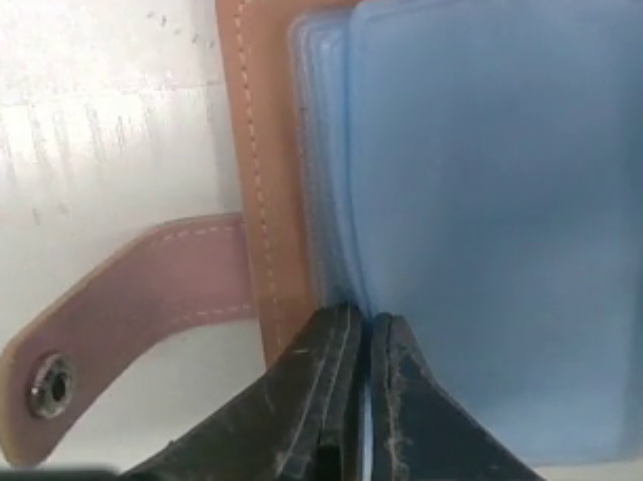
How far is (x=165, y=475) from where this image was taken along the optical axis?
3.00 inches

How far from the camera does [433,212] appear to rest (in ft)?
0.452

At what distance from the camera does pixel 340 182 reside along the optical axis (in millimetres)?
136

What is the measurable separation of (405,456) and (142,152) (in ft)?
0.269

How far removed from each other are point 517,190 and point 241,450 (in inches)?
2.83

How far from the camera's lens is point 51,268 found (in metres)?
0.153

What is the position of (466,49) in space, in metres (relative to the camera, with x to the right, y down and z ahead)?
(0.023, -0.030, 0.128)

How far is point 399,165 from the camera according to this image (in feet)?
0.440

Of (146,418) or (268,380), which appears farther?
(146,418)

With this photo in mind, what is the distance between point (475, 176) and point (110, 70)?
62mm

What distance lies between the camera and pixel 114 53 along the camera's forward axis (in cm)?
13.7

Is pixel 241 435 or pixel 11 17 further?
pixel 11 17

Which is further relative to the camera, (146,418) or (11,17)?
(146,418)

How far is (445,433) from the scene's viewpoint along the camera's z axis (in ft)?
0.289

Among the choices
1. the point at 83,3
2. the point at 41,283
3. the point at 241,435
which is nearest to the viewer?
the point at 241,435

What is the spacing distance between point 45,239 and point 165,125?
3.1cm

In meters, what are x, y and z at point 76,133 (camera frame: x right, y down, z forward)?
(-0.041, -0.018, 0.142)

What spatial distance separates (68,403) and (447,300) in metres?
0.065

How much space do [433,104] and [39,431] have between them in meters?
0.078

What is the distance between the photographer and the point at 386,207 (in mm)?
137

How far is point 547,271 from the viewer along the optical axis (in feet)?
0.466

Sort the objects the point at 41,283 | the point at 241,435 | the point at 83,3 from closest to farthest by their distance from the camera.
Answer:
1. the point at 241,435
2. the point at 83,3
3. the point at 41,283

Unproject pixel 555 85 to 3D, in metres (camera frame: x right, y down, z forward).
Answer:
(0.038, -0.025, 0.130)
